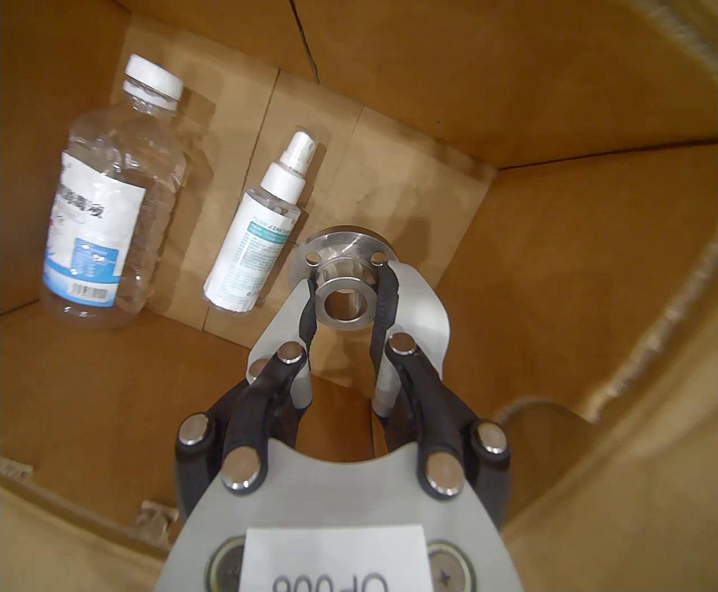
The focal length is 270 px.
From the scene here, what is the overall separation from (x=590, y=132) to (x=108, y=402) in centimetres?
27.7

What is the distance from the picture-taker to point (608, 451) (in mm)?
72

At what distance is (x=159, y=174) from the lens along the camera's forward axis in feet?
0.536

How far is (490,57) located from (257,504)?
13.9cm

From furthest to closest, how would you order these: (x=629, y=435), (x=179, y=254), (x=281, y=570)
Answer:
(x=179, y=254) → (x=629, y=435) → (x=281, y=570)

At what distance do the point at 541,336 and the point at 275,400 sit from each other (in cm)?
10.5

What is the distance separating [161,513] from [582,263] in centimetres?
21.7

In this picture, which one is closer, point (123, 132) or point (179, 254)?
point (123, 132)

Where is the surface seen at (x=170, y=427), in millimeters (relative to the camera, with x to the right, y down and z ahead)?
(-109, 87, 161)

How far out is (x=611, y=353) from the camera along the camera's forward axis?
0.077 metres

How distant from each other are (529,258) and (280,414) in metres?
0.132

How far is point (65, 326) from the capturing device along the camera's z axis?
184mm

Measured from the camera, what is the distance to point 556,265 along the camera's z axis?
0.365ft

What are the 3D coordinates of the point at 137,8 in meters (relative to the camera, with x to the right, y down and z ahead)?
(-0.139, -0.184, 0.157)

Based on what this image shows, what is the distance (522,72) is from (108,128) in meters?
0.206

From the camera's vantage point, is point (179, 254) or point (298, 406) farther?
point (179, 254)

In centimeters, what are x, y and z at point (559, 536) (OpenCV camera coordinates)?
(7.0, 8.2, 7.8)

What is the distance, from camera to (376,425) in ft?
0.747

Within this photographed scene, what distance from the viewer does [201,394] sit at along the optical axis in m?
0.191

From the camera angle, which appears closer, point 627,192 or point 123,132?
point 627,192

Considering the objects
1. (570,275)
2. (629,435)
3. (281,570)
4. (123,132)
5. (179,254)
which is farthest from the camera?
(179,254)

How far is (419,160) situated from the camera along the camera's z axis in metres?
0.196

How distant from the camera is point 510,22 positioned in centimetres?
6.4
